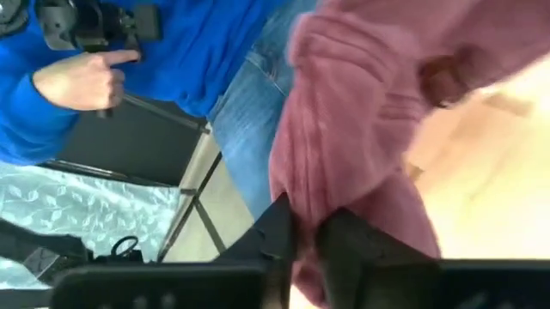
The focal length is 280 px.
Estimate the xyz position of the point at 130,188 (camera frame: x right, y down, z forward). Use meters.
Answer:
(-1.053, 0.242, 1.962)

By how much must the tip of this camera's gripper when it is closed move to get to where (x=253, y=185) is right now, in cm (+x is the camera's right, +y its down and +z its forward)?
(-6.2, 4.4, 44.2)

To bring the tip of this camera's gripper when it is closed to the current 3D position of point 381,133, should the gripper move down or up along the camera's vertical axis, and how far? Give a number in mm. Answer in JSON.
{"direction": "up", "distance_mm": 26}

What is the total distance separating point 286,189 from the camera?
90 millimetres

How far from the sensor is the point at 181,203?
2.202 m

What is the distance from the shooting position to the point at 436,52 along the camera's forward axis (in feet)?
0.367

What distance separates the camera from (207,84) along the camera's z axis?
637 millimetres

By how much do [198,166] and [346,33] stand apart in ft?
7.441

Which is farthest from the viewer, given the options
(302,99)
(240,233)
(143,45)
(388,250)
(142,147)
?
(142,147)

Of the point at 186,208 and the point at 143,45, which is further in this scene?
the point at 186,208

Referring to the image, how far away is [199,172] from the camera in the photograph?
2.204 m

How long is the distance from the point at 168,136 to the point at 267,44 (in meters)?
1.683

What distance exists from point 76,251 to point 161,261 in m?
1.955

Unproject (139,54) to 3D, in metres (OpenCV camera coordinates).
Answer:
(-0.265, -0.189, 0.526)

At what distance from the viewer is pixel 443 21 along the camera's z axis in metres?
0.098

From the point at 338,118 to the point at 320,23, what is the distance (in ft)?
0.100

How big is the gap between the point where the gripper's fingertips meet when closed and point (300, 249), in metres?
0.024

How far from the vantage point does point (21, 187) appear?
5.340 ft

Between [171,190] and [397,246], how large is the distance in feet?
7.394

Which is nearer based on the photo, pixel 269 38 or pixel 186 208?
pixel 269 38

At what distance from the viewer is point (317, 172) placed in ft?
0.280

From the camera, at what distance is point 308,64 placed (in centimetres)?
8.7

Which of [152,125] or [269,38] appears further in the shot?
[152,125]

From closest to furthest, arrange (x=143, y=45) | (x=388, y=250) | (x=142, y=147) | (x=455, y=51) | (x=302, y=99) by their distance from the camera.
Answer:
(x=388, y=250) → (x=302, y=99) → (x=455, y=51) → (x=143, y=45) → (x=142, y=147)

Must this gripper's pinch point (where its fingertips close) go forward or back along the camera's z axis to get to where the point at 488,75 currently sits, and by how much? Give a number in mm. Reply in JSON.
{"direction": "forward", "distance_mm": 22}

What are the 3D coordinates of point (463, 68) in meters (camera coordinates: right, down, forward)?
(0.085, -0.040, 0.128)

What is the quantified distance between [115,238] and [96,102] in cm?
188.3
